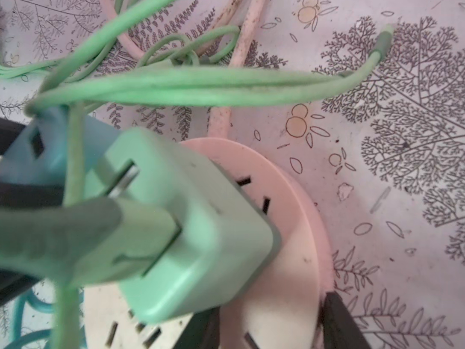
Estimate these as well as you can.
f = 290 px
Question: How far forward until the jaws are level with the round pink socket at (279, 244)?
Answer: Around 9 millimeters

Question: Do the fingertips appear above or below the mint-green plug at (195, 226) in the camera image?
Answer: Below

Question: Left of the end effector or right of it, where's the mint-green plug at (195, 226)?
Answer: Left

